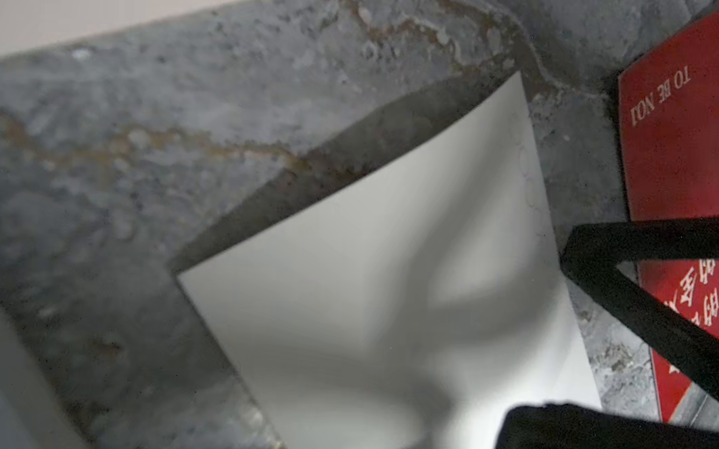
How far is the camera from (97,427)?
73mm

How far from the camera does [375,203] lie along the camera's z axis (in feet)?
0.312

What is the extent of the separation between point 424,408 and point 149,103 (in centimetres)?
8.1

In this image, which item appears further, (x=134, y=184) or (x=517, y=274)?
(x=517, y=274)

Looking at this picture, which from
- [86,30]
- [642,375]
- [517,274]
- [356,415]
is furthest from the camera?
[642,375]

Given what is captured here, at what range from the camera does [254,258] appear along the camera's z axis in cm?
8.4

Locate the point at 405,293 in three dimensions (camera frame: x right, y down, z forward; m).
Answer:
(0.011, 0.015, 0.101)

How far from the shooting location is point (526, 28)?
0.377 ft

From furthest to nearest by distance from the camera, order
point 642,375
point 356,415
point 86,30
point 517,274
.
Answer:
1. point 642,375
2. point 517,274
3. point 356,415
4. point 86,30

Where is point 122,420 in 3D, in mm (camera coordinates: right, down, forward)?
(-36, 29, 75)

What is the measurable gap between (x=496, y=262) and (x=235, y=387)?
69 mm

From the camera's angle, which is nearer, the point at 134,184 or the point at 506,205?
the point at 134,184

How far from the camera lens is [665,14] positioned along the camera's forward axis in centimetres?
15.0

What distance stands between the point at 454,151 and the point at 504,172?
1.8 cm

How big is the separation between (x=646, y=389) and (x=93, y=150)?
191mm

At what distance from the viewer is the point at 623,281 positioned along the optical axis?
127mm

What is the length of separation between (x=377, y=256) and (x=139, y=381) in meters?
0.047

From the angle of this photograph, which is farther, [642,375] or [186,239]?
[642,375]

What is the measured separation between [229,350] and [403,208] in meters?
0.044

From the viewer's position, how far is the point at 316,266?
0.090 meters

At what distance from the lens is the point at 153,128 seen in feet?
0.246

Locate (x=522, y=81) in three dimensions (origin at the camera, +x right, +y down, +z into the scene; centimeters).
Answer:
(4.3, -3.5, 11.5)

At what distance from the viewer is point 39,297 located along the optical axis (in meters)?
0.069
